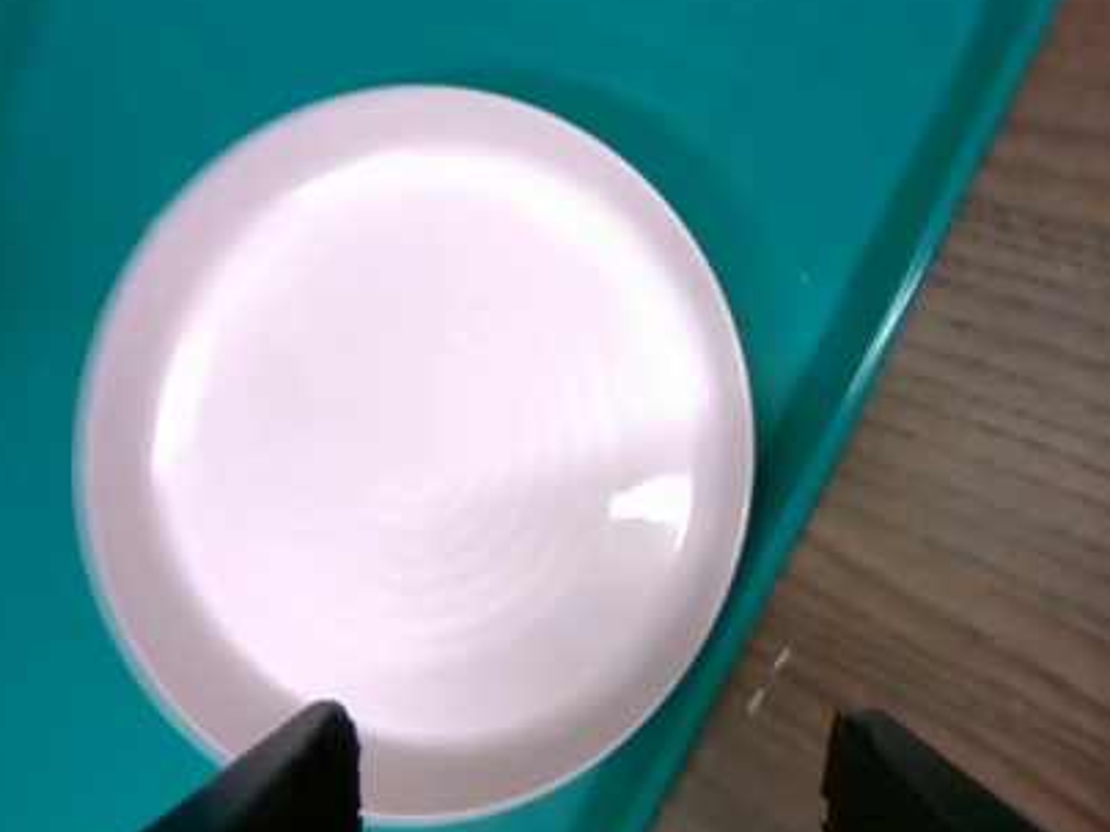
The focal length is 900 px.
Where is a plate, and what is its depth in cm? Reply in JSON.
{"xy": [413, 448], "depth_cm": 24.6}
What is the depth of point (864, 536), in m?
0.218
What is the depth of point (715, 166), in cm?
23.0
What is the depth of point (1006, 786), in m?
0.207
